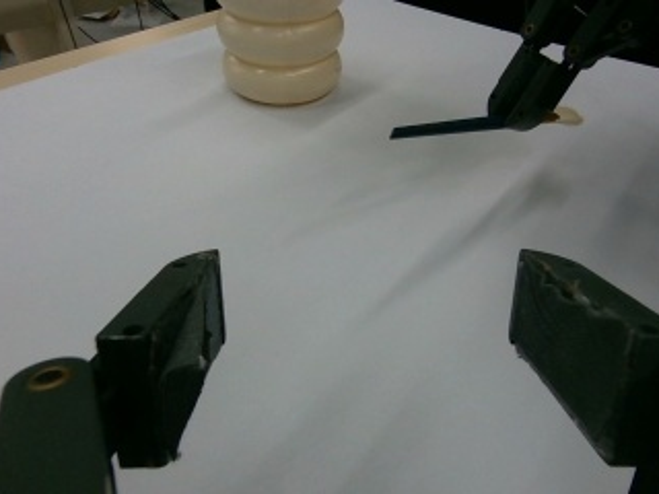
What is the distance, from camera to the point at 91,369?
0.222 ft

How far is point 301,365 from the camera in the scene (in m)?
0.204

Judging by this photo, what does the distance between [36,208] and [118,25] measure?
2.106 m

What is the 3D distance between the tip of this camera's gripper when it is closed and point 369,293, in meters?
0.125

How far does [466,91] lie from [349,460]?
13.66 inches

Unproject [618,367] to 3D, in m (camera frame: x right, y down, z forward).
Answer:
(0.045, 0.019, 0.069)

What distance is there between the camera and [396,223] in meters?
0.278

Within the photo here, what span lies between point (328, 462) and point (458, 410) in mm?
60

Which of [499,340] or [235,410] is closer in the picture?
[235,410]

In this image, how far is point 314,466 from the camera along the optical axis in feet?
0.566

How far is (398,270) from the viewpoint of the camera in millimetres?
249

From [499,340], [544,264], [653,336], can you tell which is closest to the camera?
[653,336]

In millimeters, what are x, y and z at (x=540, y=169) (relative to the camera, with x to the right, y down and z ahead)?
(155, -57, 325)

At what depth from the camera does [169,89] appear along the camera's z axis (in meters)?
0.394

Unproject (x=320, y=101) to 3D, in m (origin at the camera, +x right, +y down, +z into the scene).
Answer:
(-0.008, -0.125, 0.386)

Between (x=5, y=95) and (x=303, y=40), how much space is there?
25.5 centimetres

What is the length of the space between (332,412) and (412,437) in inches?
1.36

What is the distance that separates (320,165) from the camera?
1.047 feet

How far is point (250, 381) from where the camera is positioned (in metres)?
0.197

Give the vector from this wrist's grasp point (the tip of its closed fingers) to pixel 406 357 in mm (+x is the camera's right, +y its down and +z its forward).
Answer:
(26, 44, 96)

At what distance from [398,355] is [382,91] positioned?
0.273m

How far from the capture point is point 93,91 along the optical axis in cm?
38.5

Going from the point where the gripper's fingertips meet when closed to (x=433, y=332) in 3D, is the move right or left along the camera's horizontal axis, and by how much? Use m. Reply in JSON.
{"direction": "right", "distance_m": 0.041}

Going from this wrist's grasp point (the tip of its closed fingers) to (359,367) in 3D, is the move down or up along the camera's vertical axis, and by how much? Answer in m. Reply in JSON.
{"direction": "down", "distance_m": 0.048}

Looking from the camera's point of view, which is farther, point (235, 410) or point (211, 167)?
point (211, 167)

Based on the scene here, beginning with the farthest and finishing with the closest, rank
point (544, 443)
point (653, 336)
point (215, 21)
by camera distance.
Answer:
point (215, 21) → point (544, 443) → point (653, 336)

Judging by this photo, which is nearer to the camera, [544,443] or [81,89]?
[544,443]
